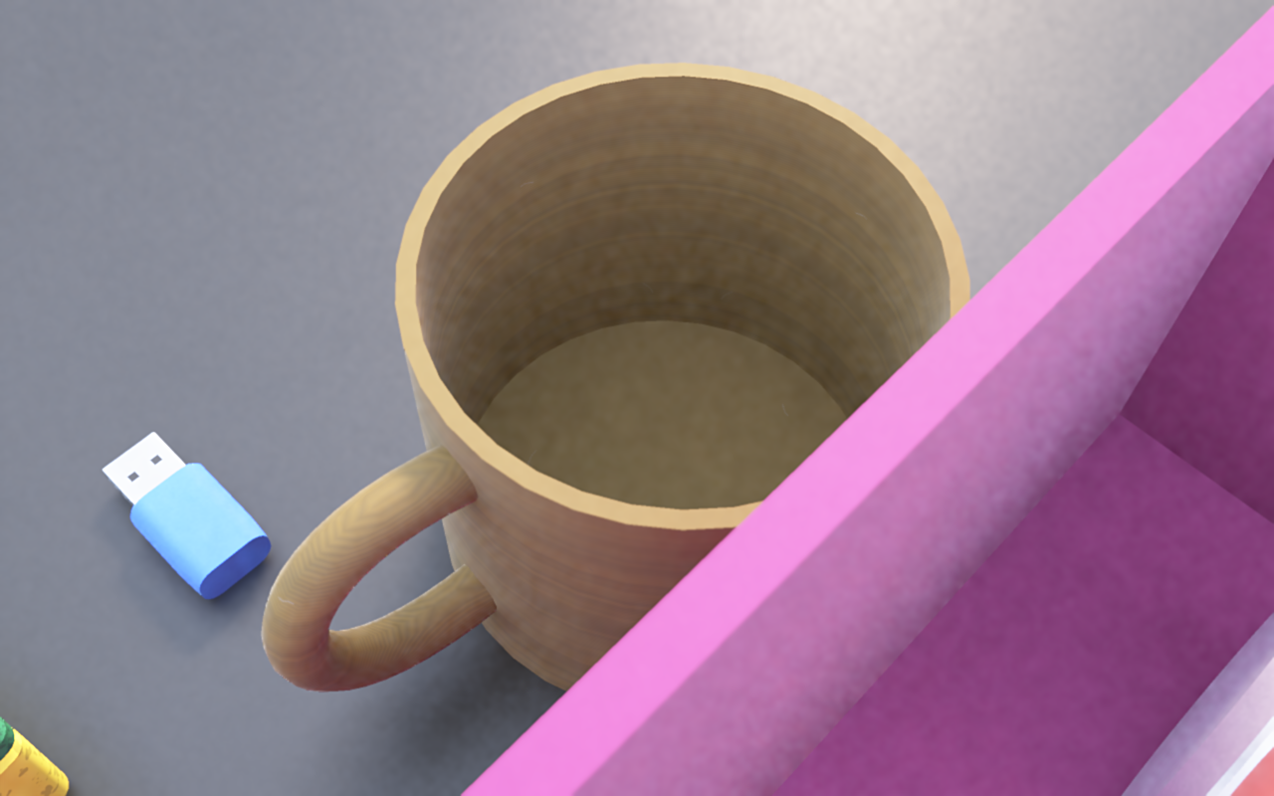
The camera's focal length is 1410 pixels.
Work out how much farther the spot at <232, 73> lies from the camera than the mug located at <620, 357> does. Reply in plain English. My estimate is 4.5 cm.
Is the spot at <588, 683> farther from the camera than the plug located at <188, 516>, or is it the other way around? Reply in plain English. I'd go with the plug located at <188, 516>.
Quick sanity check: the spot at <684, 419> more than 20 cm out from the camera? yes
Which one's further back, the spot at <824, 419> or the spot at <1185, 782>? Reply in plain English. It would be the spot at <824, 419>.
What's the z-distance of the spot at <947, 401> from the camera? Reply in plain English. I'd say 15.1 cm.
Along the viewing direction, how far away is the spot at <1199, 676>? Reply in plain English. Maybe 25.9 cm.
